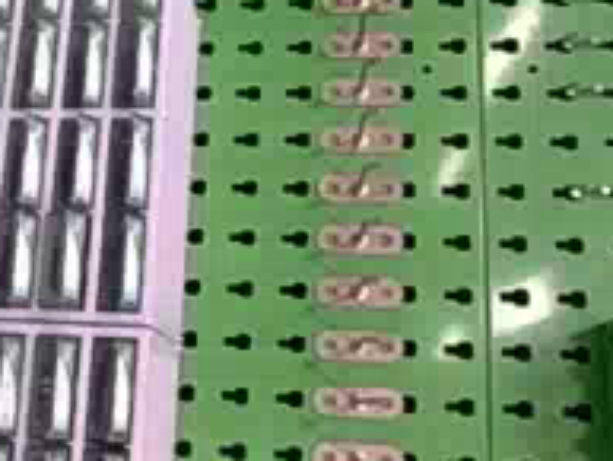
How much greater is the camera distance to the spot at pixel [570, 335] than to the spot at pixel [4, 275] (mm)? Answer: 148
